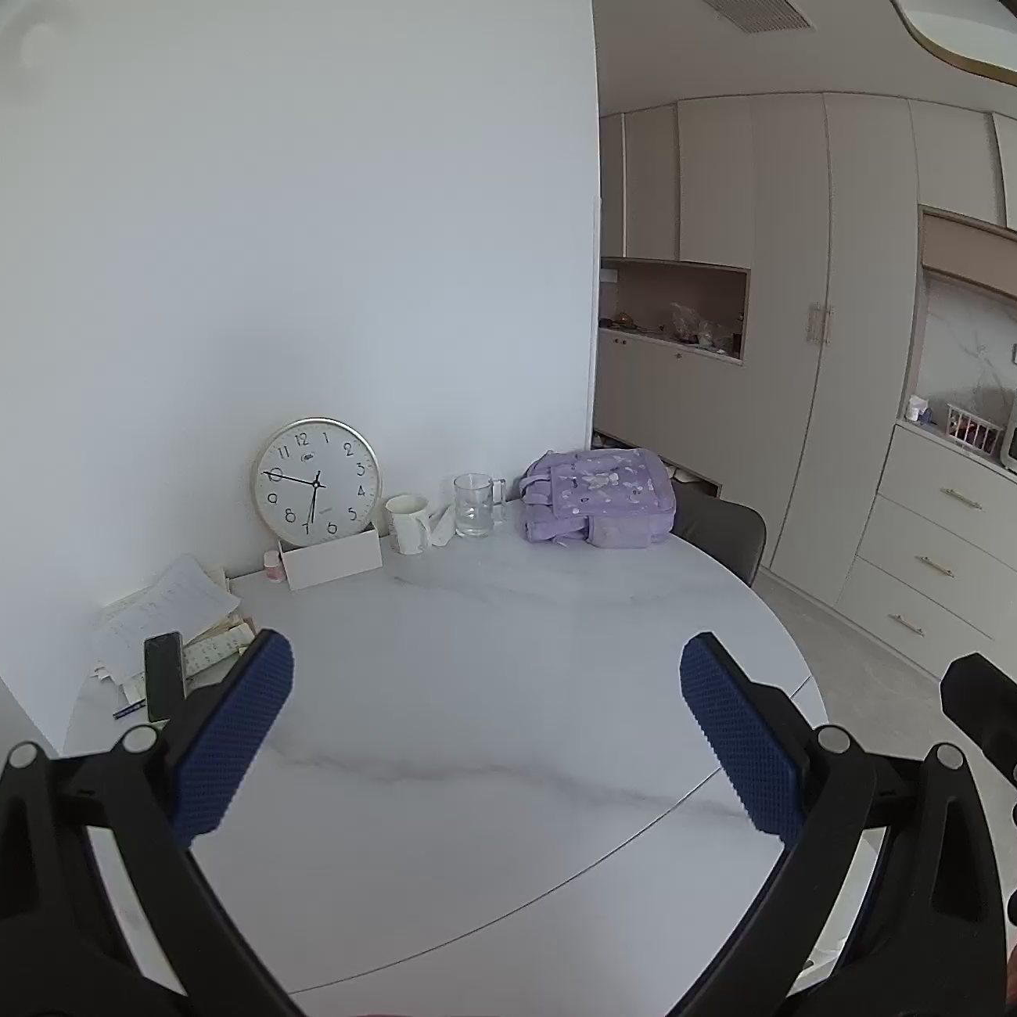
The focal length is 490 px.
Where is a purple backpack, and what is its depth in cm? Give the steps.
Pixel: (601, 497)
Endpoints: (521, 499), (674, 499)
Apparent span = 674 - 521 = 153 px
Physical span: about 33.8 cm
Distance from the camera = focal length * physical span / apparent span = 490 * 33.8 / 153 = 108.2 cm
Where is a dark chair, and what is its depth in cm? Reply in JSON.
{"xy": [722, 533], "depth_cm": 97.7}
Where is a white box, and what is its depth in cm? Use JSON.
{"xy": [332, 560], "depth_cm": 88.2}
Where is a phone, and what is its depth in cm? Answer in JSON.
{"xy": [164, 675], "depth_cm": 60.3}
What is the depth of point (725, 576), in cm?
90.9
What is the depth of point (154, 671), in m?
0.60
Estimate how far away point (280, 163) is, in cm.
63.1
